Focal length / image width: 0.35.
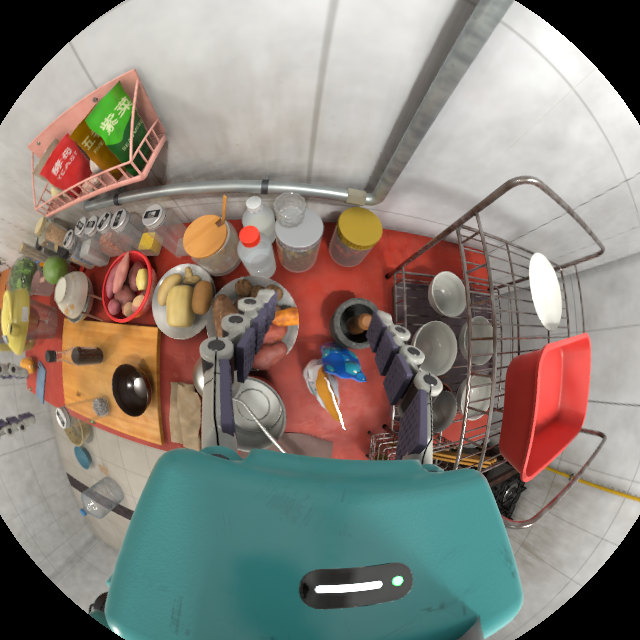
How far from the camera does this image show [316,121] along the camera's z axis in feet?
0.749

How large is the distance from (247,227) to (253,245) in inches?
1.25

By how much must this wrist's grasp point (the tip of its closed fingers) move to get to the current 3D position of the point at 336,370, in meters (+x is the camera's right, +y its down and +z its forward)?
(0.023, 0.074, 0.191)

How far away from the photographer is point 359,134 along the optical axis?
0.249 meters

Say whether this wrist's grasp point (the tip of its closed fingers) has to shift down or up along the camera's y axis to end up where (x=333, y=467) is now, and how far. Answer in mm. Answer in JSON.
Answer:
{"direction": "down", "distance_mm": 30}

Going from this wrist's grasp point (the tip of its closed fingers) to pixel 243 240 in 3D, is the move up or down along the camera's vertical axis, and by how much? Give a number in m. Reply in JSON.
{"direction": "up", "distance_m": 0.128}

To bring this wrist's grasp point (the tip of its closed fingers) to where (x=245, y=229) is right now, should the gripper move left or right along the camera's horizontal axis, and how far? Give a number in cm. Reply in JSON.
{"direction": "left", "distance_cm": 12.2}

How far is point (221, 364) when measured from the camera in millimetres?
80

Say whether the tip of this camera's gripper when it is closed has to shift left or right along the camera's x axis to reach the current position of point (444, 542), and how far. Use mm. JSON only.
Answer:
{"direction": "right", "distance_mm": 21}

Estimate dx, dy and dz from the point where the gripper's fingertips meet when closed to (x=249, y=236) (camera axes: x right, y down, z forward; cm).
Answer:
(-11.4, -13.5, 17.8)

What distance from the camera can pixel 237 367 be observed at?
0.319 feet

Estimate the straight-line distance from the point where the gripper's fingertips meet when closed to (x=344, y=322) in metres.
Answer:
0.328

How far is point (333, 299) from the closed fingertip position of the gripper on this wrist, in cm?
35.2

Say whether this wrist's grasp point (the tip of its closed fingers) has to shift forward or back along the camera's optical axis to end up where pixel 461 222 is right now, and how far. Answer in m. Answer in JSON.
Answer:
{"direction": "forward", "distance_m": 0.090}

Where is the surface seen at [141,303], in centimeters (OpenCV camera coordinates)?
(-39.5, -3.7, 39.0)

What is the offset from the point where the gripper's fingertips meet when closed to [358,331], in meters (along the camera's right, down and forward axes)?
(0.072, 0.019, 0.281)

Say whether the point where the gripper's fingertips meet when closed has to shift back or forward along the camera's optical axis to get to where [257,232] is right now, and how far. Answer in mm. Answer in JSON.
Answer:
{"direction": "forward", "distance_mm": 180}

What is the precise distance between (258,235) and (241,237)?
0.028m

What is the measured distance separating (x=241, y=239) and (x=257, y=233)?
0.089ft

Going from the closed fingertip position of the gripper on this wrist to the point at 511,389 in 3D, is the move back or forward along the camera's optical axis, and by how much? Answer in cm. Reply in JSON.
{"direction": "forward", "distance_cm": 6.5}
